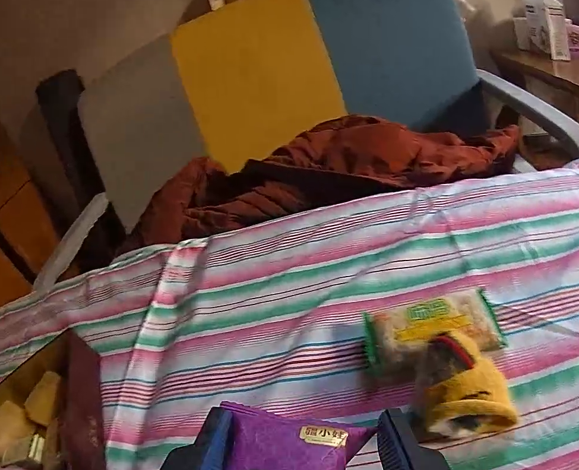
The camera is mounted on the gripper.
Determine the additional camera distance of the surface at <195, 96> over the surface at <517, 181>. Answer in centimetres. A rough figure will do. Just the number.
53

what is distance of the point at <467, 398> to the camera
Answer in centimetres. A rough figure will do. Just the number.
19

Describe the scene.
A gripper holds a shiny purple packet over a striped cloth in pink, green and white. A green-edged packet and a soft-looking yellow item lie on the cloth, with an open dark red box at the left. Behind them, a reddish-brown cloth is bunched up in front of a multicoloured backrest.

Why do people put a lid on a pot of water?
A lid traps heat, so the water boils sooner.

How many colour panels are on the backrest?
Three colour panels are visible on the backrest.

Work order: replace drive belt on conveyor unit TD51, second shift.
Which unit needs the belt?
Unit TD51

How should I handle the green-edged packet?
Grip it gently by an edge so the contents don't get crushed.

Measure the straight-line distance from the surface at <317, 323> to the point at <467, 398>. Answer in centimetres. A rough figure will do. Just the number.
16

